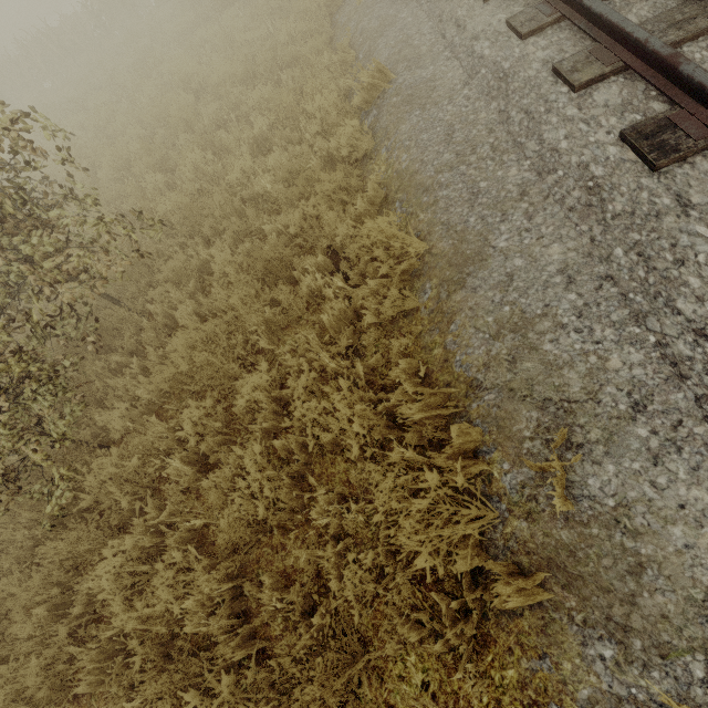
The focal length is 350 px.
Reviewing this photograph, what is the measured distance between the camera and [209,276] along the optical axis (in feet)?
17.1

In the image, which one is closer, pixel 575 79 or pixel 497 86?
pixel 575 79

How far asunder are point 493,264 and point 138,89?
38.3 ft

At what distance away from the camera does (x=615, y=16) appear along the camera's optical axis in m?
3.09

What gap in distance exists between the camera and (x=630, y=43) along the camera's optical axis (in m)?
3.01

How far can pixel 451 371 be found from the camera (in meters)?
2.88

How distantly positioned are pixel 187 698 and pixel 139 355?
12.8ft

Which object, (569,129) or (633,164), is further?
(569,129)

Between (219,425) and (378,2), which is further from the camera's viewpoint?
(378,2)

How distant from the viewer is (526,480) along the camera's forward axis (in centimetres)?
220

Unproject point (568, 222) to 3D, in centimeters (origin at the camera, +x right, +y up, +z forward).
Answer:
(169, 104, 280)

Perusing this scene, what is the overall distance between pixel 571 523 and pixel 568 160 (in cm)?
279

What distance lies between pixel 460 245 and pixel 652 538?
93.8 inches

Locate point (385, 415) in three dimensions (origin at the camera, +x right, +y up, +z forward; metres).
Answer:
(0.27, -0.53, 3.07)

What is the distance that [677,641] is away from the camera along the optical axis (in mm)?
1636

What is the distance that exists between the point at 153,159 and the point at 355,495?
708cm

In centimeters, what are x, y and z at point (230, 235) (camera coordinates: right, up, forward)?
(-172, 166, 494)

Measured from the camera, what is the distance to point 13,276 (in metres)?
3.52

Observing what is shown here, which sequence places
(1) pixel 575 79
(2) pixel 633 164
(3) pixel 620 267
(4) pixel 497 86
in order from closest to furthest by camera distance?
1. (3) pixel 620 267
2. (2) pixel 633 164
3. (1) pixel 575 79
4. (4) pixel 497 86

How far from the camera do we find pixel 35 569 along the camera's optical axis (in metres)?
3.75

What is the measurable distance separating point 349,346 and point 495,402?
167 cm

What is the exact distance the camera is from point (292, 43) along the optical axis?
715 cm

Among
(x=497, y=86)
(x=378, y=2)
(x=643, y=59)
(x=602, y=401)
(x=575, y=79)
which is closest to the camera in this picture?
(x=602, y=401)
